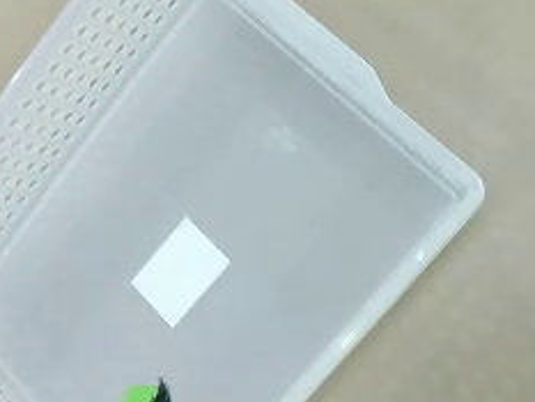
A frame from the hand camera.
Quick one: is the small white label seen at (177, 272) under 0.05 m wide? yes
